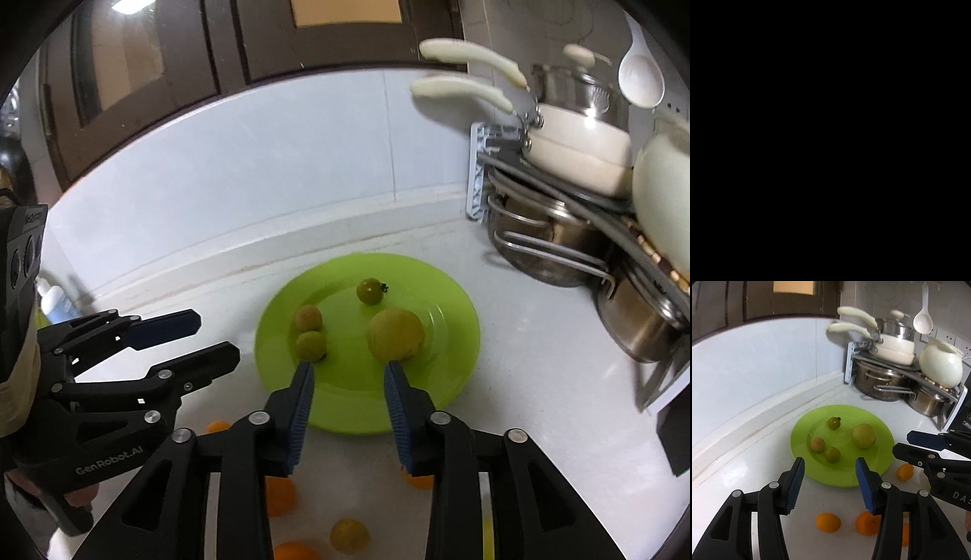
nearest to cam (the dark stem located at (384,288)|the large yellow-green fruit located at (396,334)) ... The large yellow-green fruit
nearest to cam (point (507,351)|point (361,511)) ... Point (361,511)
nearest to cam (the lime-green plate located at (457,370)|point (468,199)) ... The lime-green plate located at (457,370)
